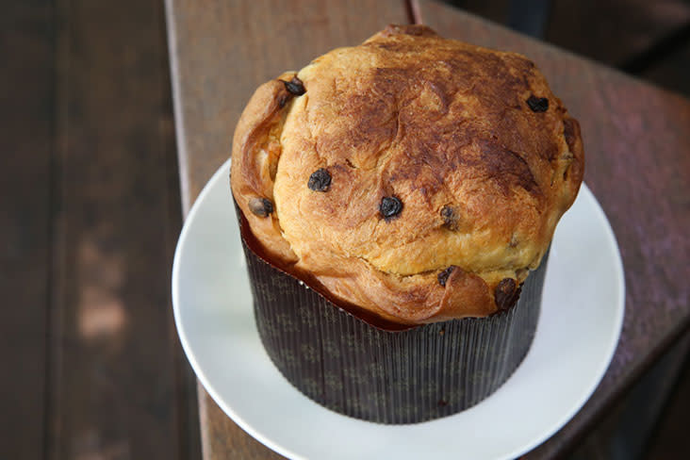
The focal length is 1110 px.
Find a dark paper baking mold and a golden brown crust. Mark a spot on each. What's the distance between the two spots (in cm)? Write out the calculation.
Dark paper baking mold: at (384, 353), depth ≈ 54.1 cm
Golden brown crust: at (409, 158), depth ≈ 51.8 cm
Gap in the image plane ≈ 9.4 cm
Depth gap = 54.1 - 51.8 = 2.3 cm
Total distance = √(gap in the image plane² + depth gap²) = √(9.4² + 2.3²) = 9.7 cm
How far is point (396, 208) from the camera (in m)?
0.508
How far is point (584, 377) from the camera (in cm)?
57.2
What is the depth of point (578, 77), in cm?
73.4
